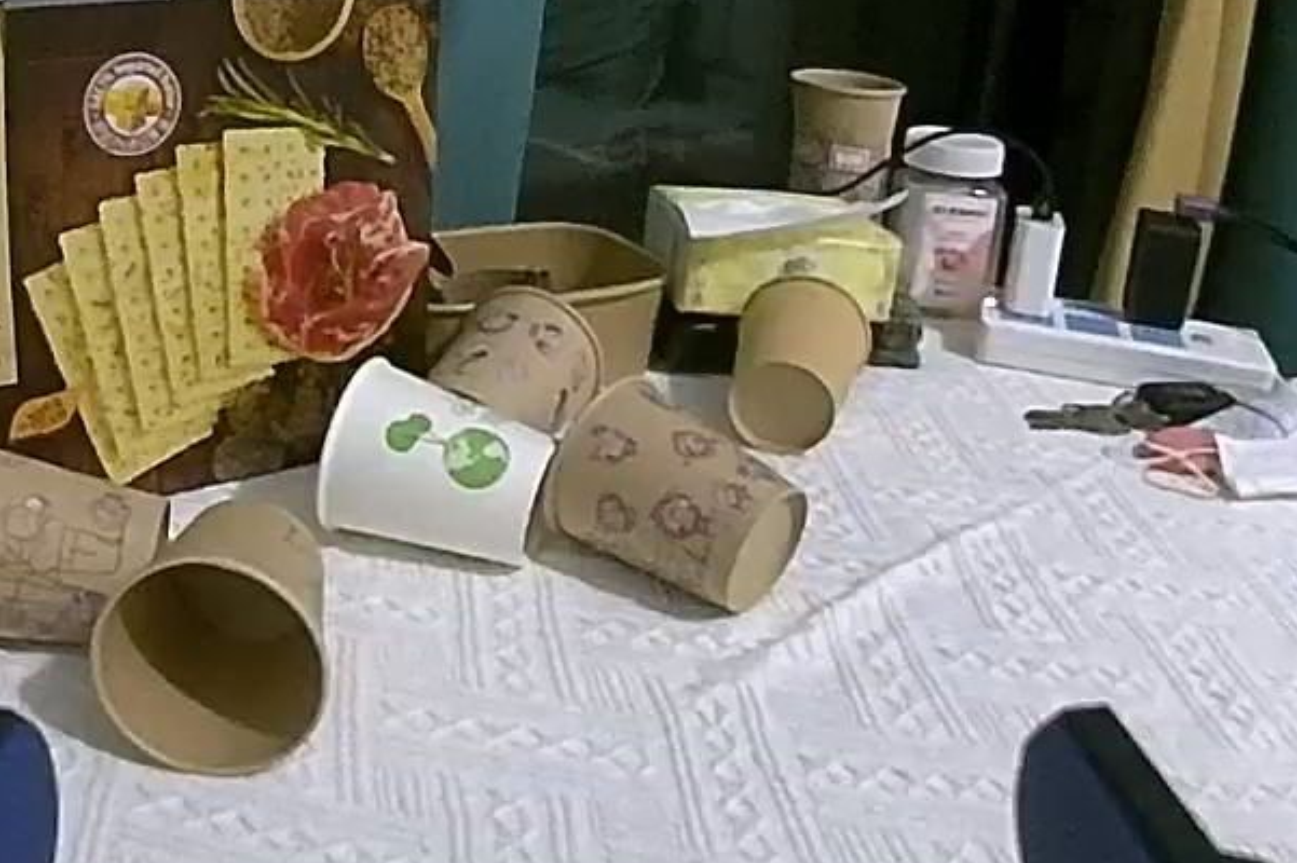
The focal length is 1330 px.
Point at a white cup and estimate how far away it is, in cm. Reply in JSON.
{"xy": [419, 467], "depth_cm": 50.6}
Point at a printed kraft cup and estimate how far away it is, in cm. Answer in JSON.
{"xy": [648, 486], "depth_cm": 49.7}
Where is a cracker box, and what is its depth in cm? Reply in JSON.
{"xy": [72, 175], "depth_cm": 48.9}
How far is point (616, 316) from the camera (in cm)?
69.3
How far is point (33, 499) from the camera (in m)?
0.427
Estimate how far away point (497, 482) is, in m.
0.504
